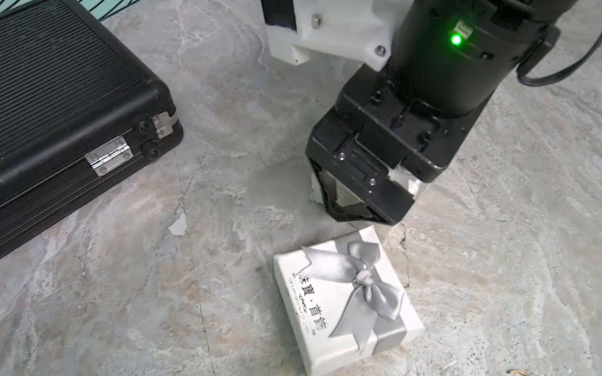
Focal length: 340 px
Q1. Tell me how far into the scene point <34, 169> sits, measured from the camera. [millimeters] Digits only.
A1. 248

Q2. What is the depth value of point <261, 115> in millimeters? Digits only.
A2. 362

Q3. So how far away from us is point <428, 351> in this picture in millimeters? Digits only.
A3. 223

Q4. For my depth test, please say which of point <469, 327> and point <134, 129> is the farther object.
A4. point <134, 129>

